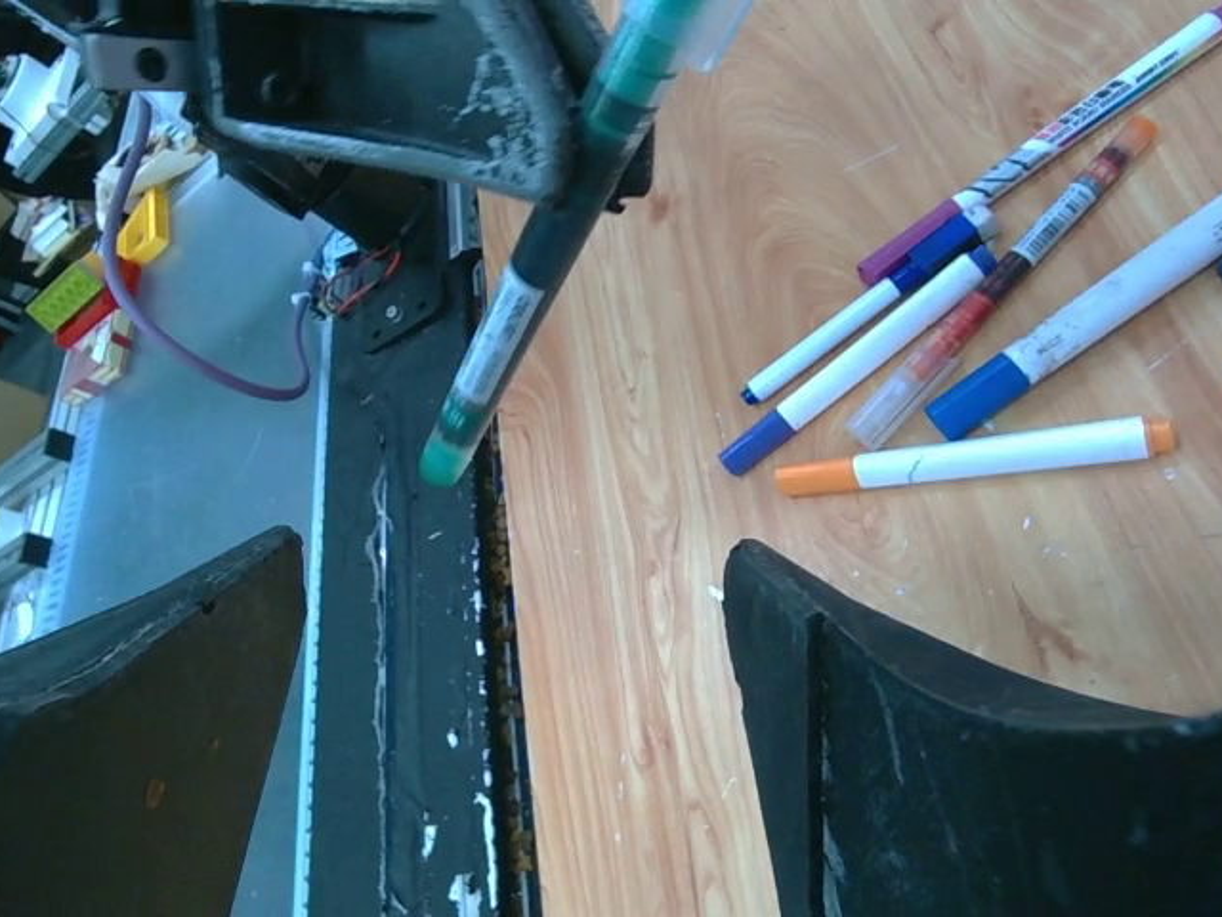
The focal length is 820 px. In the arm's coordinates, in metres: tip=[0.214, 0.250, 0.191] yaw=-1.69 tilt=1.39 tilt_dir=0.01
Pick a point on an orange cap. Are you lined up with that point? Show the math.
Orange cap: pixel (808, 478)
Where the gripper would land if lowered vertically: (834, 701)
Gap right in the picture ≈ 0.007 m (as if seen from straight overhead; perspective puts the point's pixel left of the landing spot)
Gap up in the picture ≈ 0.077 m
Picture right, in the arm's axes = (cos(yaw), sin(yaw)) = (cos(-1.69), sin(-1.69)) = (-0.119, -0.993)
Picture up, in the arm's axes = (-sin(yaw), cos(yaw)) = (0.993, -0.119)
Move = gap right · picture right + gap up · picture up = 0.007 · (-0.119, -0.993) + 0.077 · (0.993, -0.119) = (0.076, -0.016) m
New position = tip + move = (0.214, 0.250) + (0.076, -0.016) = (0.290, 0.234) m
Length of the move = √(0.076² + (-0.016)²) = 0.078 m
Lined up (within 0.02 m)? 0.078 ≥ 0.02, so no
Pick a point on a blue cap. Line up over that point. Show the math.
Blue cap: pixel (990, 390)
Where the gripper would land if lowered vertically: (834, 701)
Gap right in the picture ≈ 0.073 m
Gap up in the picture ≈ 0.089 m
Picture right, in the arm's axes = (cos(yaw), sin(yaw)) = (cos(-1.69), sin(-1.69)) = (-0.119, -0.993)
Picture up, in the arm's axes = (-sin(yaw), cos(yaw)) = (0.993, -0.119)
Move = gap right · picture right + gap up · picture up = 0.073 · (-0.119, -0.993) + 0.089 · (0.993, -0.119) = (0.080, -0.083) m
New position = tip + move = (0.214, 0.250) + (0.080, -0.083) = (0.294, 0.167) m
Length of the move = √(0.080² + (-0.083)²) = 0.115 m
Lined up already (within 0.02 m)? 0.115 ≥ 0.02, so no
